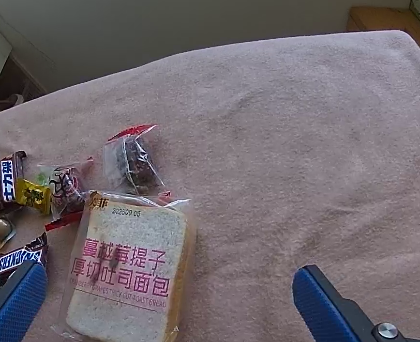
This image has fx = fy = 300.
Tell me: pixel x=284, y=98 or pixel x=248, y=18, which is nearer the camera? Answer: pixel x=284, y=98
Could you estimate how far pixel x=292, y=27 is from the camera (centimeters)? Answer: about 71.5 cm
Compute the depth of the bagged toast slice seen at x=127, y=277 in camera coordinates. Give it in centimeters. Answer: about 18.0 cm
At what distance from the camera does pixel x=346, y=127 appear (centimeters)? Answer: about 23.7 cm
